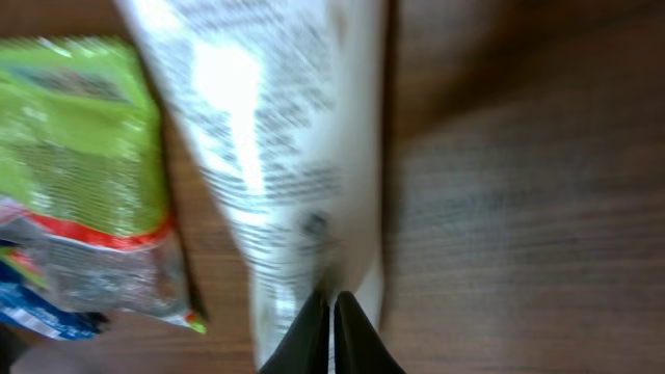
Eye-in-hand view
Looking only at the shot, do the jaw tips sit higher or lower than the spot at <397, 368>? Higher.
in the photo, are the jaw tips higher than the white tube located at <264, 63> No.
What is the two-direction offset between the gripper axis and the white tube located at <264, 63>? Left: 1.5 centimetres, up: 6.4 centimetres.
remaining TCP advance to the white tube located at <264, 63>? 1.3 centimetres.
